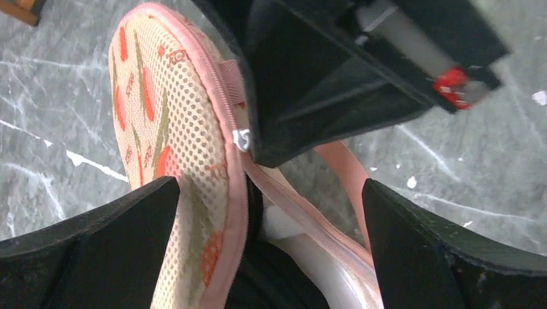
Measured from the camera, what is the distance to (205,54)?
6.15 inches

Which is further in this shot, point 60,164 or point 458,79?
point 60,164

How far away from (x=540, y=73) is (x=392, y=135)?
0.364 ft

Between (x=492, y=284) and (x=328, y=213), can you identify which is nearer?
(x=492, y=284)

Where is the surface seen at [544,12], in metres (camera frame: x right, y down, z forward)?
(0.195, -0.102, 0.239)

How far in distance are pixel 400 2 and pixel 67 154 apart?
344 millimetres

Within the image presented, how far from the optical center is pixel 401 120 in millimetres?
116

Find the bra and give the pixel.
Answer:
(264,294)

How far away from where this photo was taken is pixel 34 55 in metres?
0.351

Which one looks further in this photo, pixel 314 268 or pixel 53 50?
pixel 53 50

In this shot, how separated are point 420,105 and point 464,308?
6.3 cm

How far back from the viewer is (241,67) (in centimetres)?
9.6

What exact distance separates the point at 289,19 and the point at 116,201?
0.255 feet

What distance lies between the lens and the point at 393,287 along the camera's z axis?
108 mm

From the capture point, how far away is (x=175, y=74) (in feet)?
0.532

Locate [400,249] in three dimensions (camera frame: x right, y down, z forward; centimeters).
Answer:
(3.8, 2.8, 10.2)

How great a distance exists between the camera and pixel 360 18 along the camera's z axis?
7.6 centimetres

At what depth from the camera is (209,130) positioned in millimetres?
149
